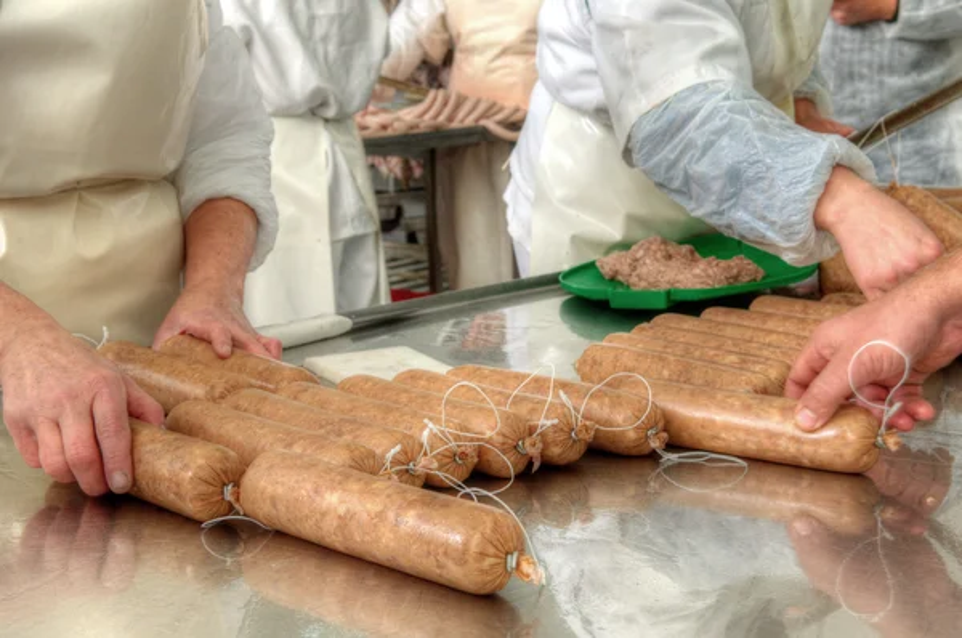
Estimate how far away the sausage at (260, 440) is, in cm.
178.0
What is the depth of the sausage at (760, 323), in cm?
244.5
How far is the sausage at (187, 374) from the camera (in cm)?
207.2
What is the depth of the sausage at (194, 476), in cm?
168.8
